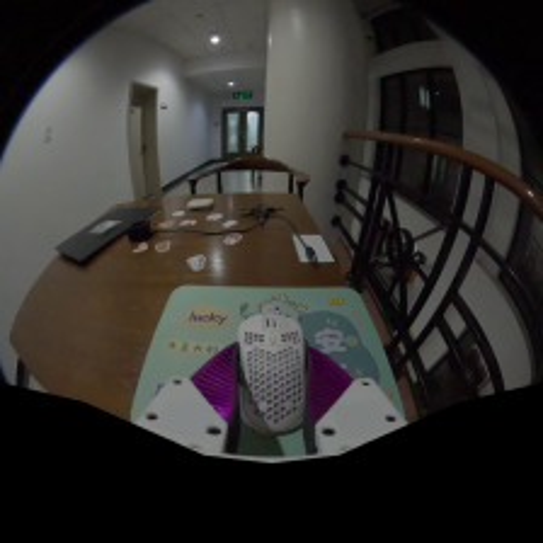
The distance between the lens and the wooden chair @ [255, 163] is 122.7 cm.
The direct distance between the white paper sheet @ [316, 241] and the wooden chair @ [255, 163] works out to 104.3 cm.
